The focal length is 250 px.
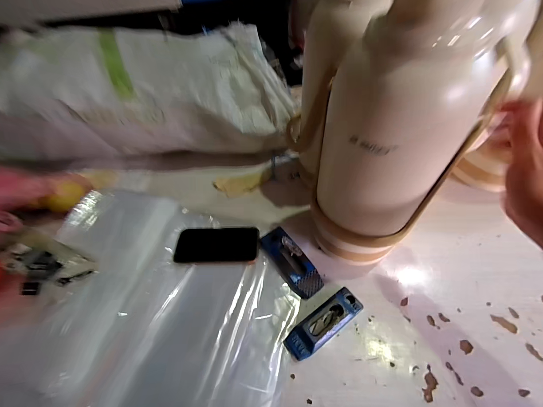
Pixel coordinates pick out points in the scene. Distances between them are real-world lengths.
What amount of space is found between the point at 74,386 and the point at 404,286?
54.3 cm

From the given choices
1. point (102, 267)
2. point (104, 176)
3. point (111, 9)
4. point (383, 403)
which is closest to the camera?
point (383, 403)

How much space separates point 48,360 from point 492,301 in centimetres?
72.1

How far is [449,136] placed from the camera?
0.254m

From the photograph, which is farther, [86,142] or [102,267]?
[86,142]

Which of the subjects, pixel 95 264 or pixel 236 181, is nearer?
pixel 95 264

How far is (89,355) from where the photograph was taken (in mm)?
389

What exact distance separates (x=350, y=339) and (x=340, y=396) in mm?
75

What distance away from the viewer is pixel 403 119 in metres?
0.246

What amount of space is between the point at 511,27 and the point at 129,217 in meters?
0.718

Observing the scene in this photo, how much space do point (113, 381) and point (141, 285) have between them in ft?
0.465

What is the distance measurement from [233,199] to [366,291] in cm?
33.3

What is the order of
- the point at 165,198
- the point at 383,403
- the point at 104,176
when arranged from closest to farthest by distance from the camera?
the point at 383,403 → the point at 165,198 → the point at 104,176

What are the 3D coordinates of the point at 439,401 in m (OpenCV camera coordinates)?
(0.227, 0.268, 0.333)

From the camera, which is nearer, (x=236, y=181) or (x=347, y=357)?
(x=347, y=357)

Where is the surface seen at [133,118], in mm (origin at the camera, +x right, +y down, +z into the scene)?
(-305, -189, 544)

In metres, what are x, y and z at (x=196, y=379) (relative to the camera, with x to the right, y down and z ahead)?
(-0.110, 0.258, 0.361)

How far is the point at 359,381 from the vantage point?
0.352 m

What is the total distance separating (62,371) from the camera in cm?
37.5

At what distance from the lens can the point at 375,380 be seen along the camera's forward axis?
13.81 inches

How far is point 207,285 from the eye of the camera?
0.446 m

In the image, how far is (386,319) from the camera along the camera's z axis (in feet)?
1.309

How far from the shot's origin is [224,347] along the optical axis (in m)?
0.384
